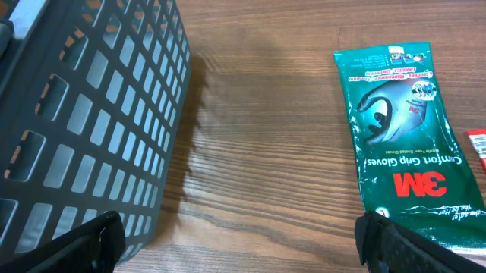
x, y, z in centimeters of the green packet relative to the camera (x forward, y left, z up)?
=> (30.1, -21.6, -6.4)
